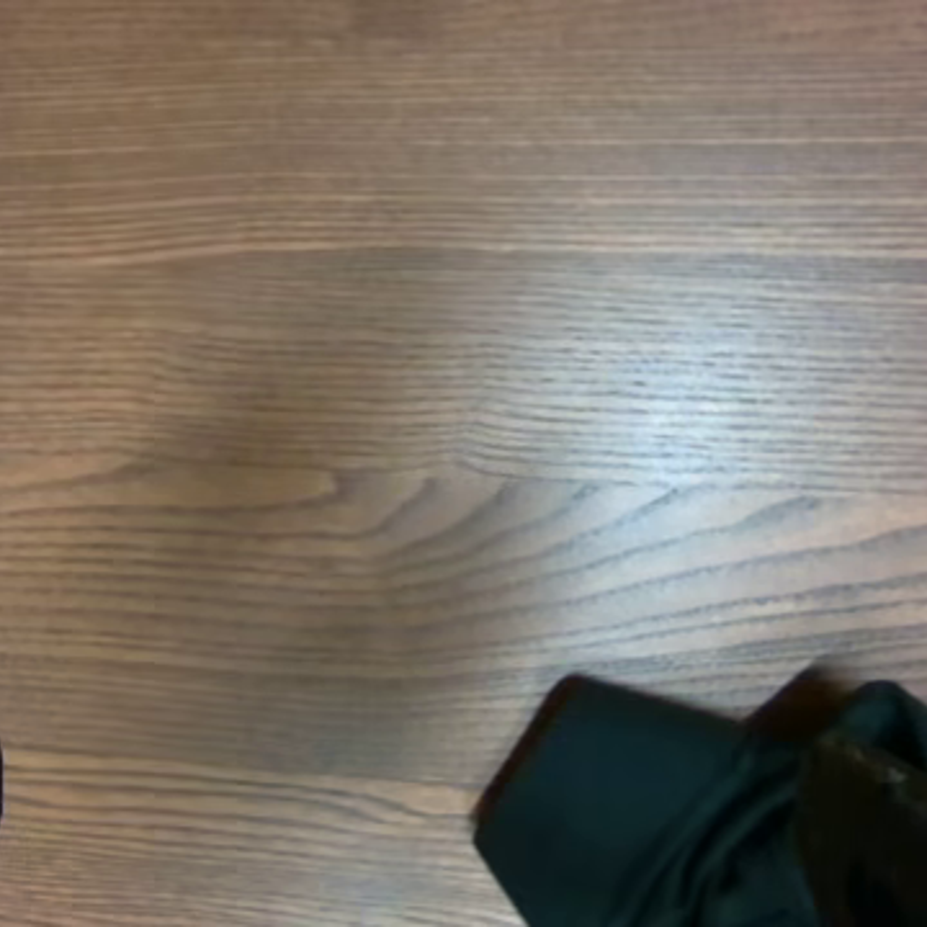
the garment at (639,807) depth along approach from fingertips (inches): 5.8
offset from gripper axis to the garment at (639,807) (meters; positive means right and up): 0.086, -0.173
